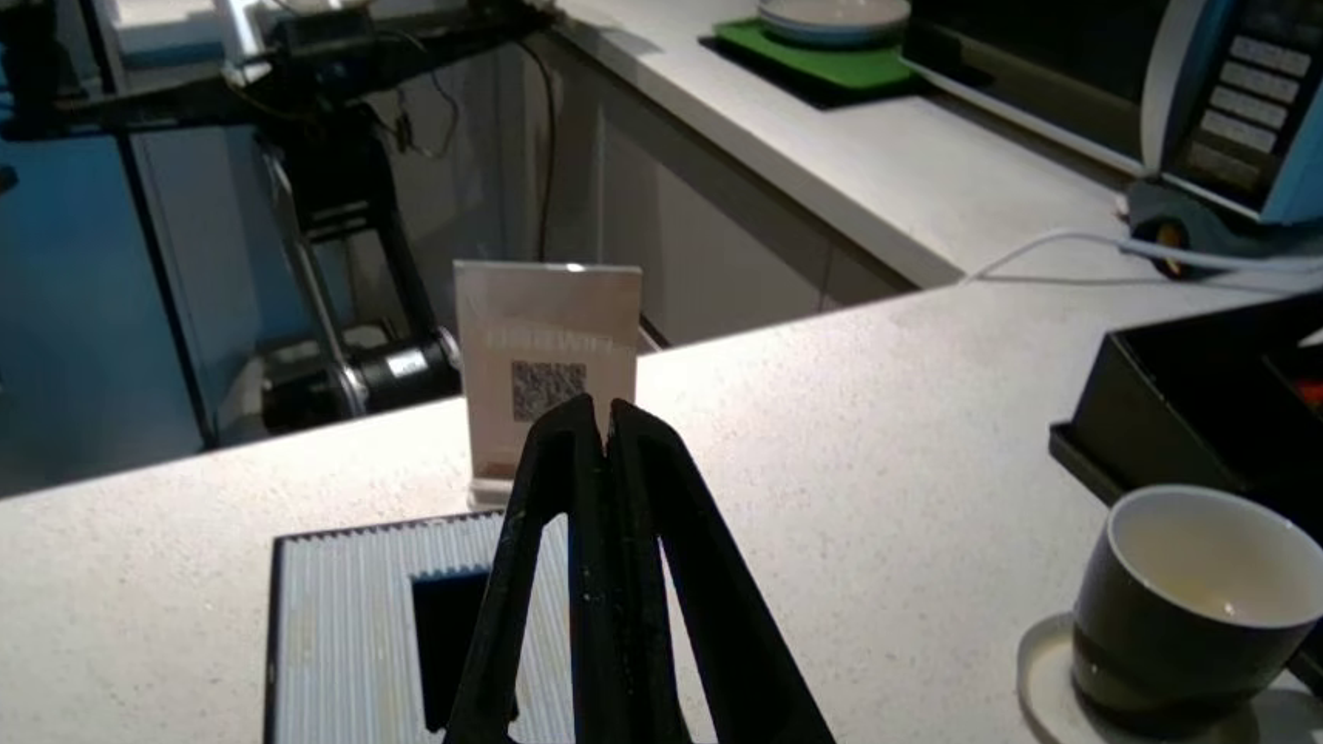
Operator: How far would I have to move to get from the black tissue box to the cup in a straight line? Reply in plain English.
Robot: It comes to 34.3 cm.
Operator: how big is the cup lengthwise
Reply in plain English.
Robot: About 11.9 cm.
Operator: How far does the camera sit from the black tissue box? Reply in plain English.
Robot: About 33.6 cm from the camera.
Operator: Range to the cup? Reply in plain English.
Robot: About 41.6 cm from the camera.
